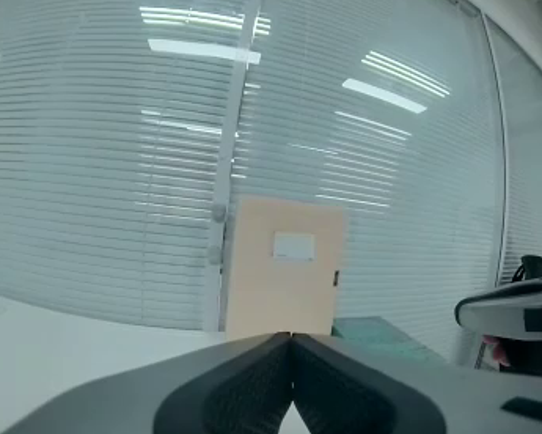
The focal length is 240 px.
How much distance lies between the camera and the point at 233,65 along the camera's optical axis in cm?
53.3

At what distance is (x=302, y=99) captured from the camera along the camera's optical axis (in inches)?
22.75

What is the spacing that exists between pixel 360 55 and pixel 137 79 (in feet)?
2.053

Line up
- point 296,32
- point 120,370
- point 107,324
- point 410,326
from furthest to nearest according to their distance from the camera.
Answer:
1. point 410,326
2. point 296,32
3. point 107,324
4. point 120,370

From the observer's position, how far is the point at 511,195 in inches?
28.51

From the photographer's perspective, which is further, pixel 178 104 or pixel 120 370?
pixel 178 104

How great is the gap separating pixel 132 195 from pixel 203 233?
0.186 meters

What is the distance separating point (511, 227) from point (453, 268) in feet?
1.382

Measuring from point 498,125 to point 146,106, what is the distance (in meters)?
1.303

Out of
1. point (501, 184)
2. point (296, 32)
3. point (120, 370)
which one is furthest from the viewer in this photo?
point (501, 184)

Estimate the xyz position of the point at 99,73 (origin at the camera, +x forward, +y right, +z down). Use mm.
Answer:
(482, -437, -359)

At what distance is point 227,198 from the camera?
1.717 feet

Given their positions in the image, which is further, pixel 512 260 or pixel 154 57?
pixel 512 260

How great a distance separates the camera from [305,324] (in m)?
0.495

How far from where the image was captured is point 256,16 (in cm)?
54.7

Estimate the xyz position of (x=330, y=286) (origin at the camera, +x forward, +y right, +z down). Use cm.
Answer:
(50.6, 13.2, 15.7)

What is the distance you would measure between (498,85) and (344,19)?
2.680 ft

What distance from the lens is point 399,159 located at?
0.630 m

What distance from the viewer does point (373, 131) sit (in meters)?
0.614

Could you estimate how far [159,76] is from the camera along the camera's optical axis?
512 millimetres

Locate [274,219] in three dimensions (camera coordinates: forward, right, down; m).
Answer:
(0.477, 0.006, 0.005)

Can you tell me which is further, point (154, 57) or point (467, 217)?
point (467, 217)

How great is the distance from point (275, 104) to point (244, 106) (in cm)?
7.9
